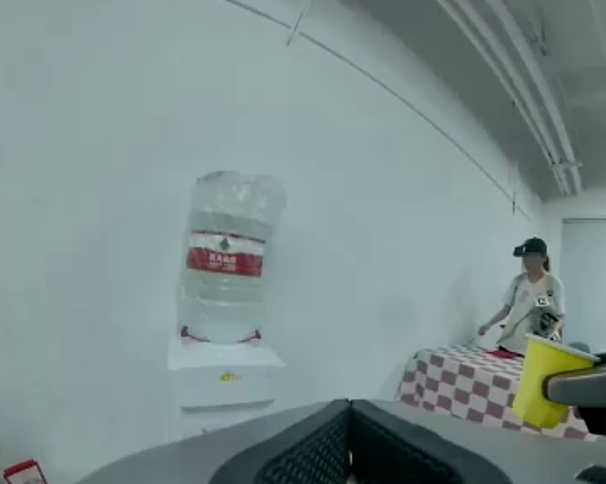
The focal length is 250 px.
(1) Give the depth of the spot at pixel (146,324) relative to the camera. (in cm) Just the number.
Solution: 70.7
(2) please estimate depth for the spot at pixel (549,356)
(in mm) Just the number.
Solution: 143
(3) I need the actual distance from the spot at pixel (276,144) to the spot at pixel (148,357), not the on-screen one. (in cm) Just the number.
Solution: 83.5
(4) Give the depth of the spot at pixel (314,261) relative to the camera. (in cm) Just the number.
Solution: 98.1
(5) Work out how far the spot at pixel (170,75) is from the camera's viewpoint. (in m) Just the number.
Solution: 0.762
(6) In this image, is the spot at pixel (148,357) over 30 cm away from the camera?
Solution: Yep
